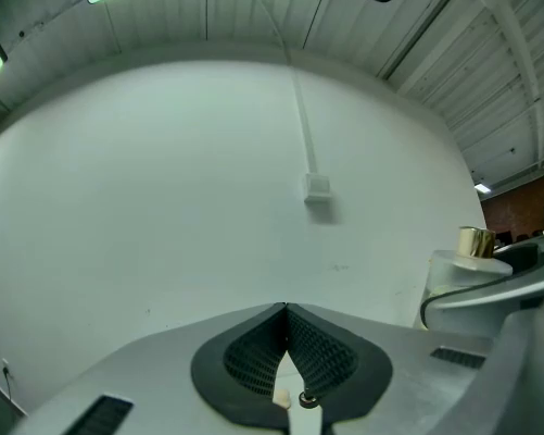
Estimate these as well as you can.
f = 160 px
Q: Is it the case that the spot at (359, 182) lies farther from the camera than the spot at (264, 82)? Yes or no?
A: no
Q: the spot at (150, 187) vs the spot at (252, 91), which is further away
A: the spot at (252, 91)
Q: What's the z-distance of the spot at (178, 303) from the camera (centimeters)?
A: roughly 38.6 cm
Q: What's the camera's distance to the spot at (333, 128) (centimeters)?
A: roughly 65.9 cm
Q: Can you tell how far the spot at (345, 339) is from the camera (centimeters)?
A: roughly 5.9 cm
